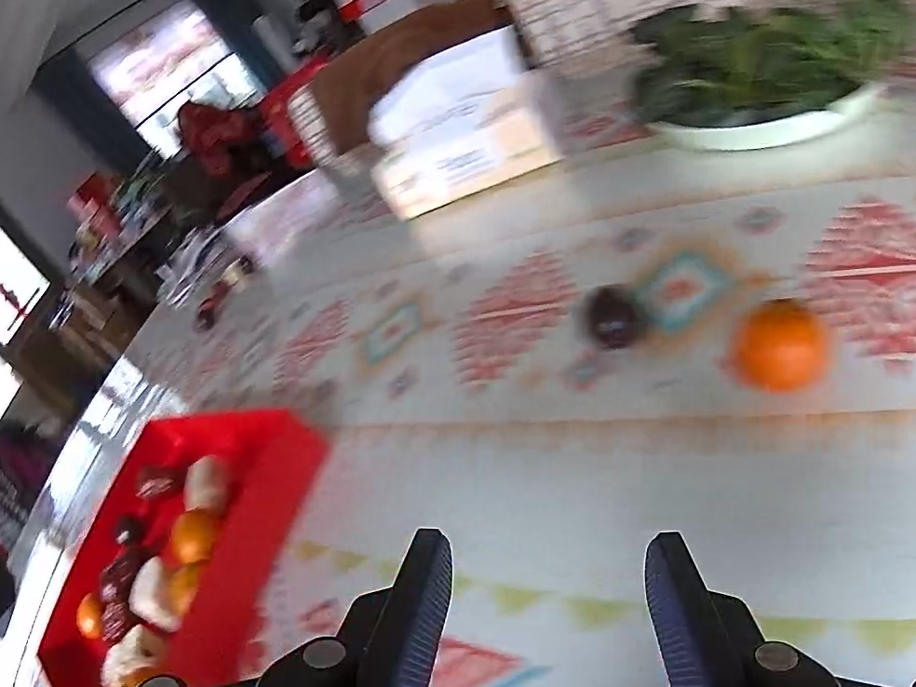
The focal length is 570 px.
the spot where the tissue box at pixel (493, 139) is: what camera-relative move (left/right, up/down, forward/back) gets the red tray at pixel (271, 450) there? In inches, please. A rough figure will do. Count left and down and forward as positive. Answer in JSON.
=> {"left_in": -4, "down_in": -8, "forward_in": 4}
Judging by the photo, is the dark round fruit at pixel (612, 315) more to the left or more to the right than the red tray at pixel (271, 450)? Answer in JSON.
=> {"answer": "right"}
When the dark round fruit at pixel (612, 315) is moved over to the tissue box at pixel (493, 139), does it end up farther from the camera or closer to it? Answer in JSON.
=> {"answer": "farther"}
Is the dark round fruit at pixel (612, 315) thinner than 2.2 inches in width? Answer in JSON.
=> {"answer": true}
